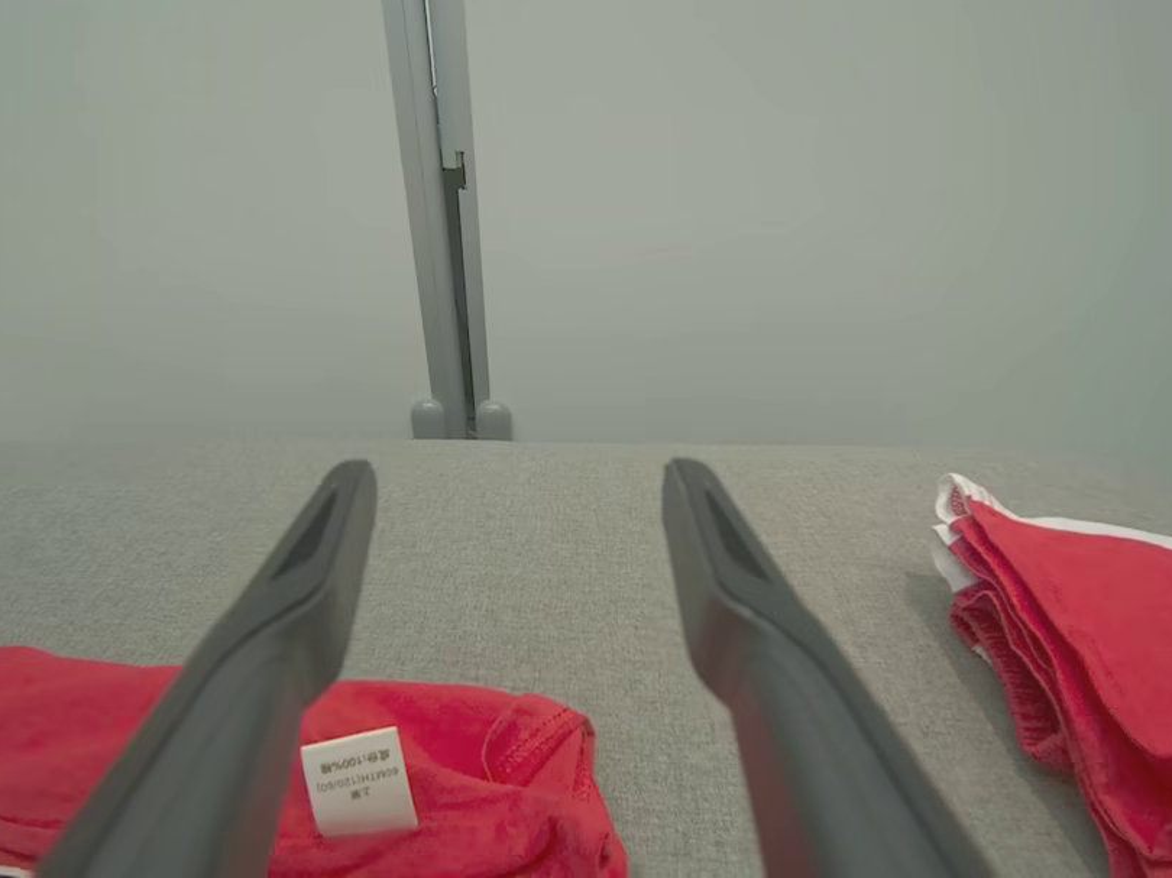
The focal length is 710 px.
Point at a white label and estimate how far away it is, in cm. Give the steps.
Location: (355, 771)
Edge pixels: (310, 797), (407, 776)
Size in the image = sqrt((407 - 310)**2 + (797 - 776)**2) = 99 px
True size ~ 2.6 cm
Distance from the camera = focal length * true size / size in the image = 710 * 2.6 / 99 = 18.6 cm
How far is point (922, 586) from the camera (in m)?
0.313
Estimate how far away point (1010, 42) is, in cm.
57.5
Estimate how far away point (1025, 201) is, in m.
0.630
